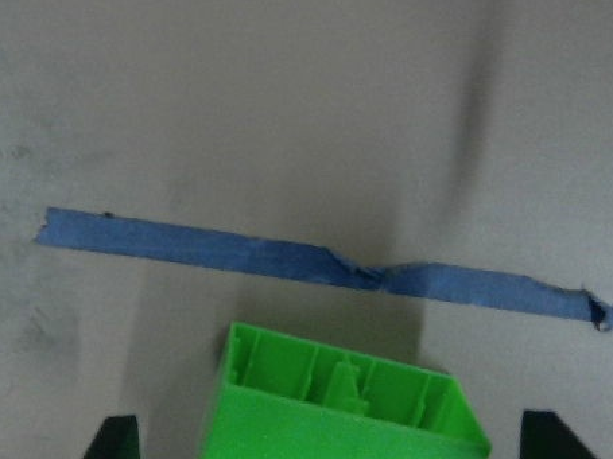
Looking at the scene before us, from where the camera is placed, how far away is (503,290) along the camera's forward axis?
169mm

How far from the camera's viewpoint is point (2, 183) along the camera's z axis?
0.15 m

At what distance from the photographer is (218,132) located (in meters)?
0.15

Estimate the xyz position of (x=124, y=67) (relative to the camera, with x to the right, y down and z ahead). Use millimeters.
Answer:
(-44, -39, 147)

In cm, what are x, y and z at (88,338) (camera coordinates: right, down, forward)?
(-5.8, 2.9, 16.6)

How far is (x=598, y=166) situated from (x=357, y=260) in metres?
0.07

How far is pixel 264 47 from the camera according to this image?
148 mm

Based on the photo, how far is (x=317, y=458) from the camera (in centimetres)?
14.1

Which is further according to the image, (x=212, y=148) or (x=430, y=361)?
(x=430, y=361)

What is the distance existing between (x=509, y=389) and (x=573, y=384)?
18mm

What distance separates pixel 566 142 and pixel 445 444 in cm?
8.0

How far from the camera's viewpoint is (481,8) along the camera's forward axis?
5.86 inches

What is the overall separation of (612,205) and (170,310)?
119 millimetres

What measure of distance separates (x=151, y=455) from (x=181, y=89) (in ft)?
0.34

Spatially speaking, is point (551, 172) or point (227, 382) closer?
point (227, 382)

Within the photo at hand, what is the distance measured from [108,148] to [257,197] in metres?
0.04

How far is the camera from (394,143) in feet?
0.51

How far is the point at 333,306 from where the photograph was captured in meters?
0.17

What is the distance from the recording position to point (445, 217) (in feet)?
0.53

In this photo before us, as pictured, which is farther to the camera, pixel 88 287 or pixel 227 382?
pixel 88 287

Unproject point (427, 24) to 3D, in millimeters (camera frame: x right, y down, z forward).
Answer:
(29, -49, 149)
